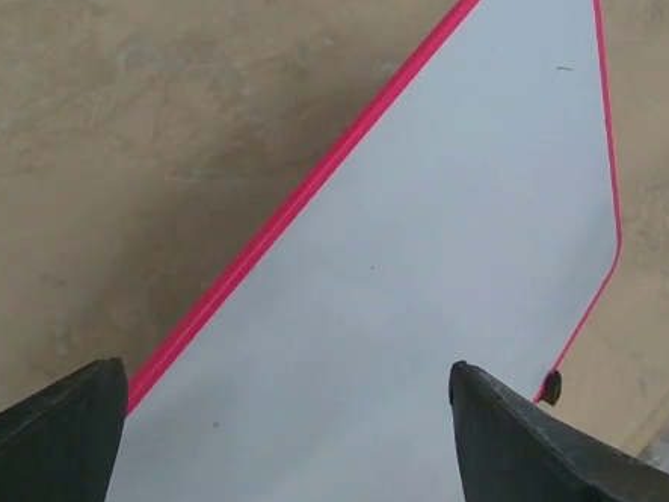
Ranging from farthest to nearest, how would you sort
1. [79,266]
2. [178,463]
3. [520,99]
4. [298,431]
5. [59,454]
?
[79,266] > [520,99] > [298,431] > [178,463] > [59,454]

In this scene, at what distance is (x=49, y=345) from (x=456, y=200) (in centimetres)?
24.0

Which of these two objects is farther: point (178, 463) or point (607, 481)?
point (178, 463)

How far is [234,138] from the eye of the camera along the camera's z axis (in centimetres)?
42.9

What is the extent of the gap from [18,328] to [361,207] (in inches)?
8.65

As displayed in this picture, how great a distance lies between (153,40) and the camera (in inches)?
16.35

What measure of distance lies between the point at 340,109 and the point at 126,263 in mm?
187

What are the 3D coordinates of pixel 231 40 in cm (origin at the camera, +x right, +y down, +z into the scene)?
(-6.9, -14.2, 43.9)

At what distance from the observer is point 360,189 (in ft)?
0.85

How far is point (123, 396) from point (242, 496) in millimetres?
134

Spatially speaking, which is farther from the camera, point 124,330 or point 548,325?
point 548,325

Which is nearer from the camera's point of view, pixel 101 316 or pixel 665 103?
pixel 101 316

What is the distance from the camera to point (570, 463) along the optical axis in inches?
3.60

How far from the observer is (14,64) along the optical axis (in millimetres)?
377

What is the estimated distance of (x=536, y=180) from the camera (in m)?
0.37

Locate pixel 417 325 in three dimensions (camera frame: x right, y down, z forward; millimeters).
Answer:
(40, 37, 317)

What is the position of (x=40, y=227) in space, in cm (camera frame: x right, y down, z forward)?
(-17.0, -1.3, 37.0)

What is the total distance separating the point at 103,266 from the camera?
1.253 ft

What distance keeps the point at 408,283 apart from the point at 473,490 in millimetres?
185

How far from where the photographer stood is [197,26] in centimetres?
43.0

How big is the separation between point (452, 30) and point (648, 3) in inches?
17.94

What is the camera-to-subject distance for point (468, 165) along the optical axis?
12.23 inches

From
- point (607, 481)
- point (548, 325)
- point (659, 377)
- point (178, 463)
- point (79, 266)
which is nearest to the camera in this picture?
point (607, 481)
